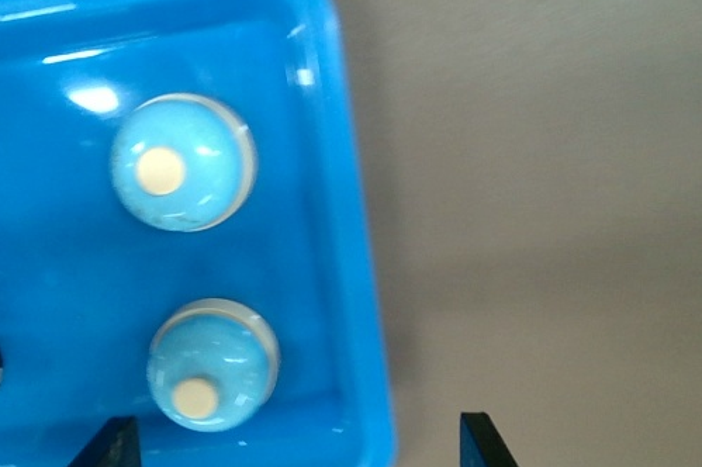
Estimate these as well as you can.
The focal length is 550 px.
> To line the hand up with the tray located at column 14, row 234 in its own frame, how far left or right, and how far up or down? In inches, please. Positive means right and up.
(-6.0, 1.7)
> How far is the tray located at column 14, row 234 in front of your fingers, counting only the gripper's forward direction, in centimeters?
12.0
